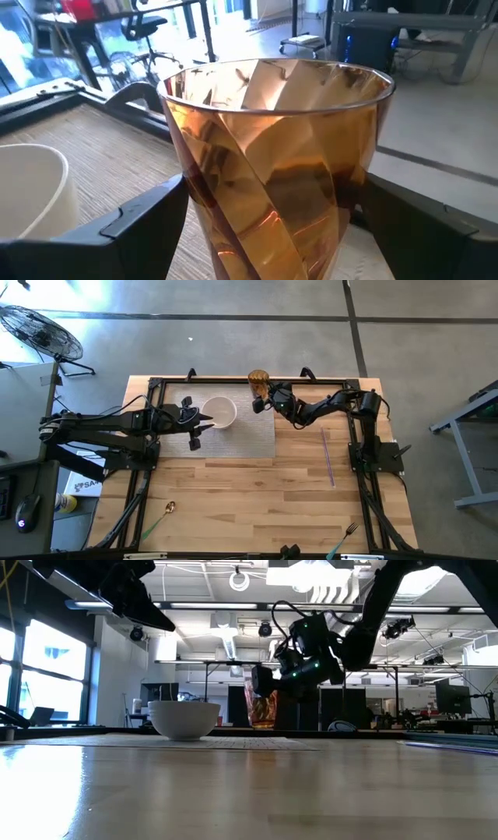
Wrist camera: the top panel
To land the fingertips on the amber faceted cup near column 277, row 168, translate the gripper 0 inches to the left, 1 inch up and 1 inch back.
